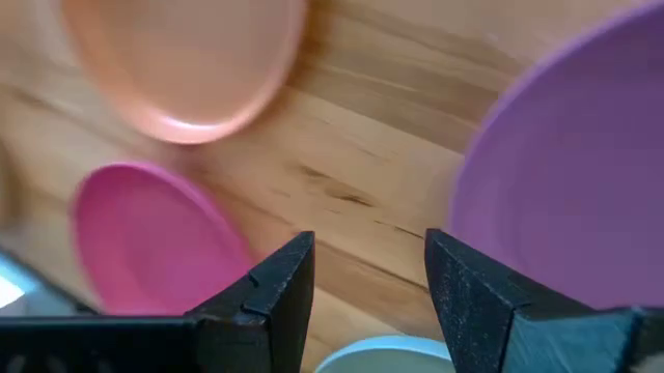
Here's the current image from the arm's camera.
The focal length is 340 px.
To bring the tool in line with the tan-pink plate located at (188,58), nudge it left.
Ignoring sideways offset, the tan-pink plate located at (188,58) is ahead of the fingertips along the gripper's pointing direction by 14.3 centimeters.
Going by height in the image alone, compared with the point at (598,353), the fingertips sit higher.
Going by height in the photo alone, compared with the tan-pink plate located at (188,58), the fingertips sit lower.
